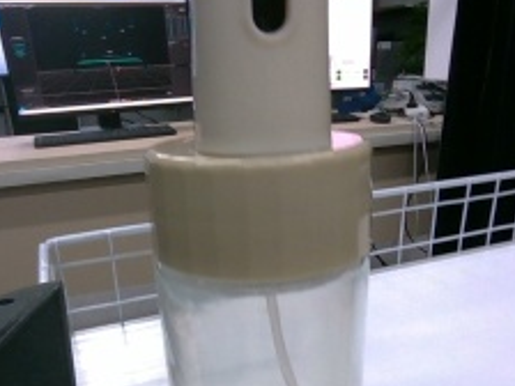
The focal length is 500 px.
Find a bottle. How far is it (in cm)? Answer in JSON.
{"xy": [260, 184], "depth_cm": 11.1}
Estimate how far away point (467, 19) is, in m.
1.273
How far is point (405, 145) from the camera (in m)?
1.670
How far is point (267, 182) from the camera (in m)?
0.111
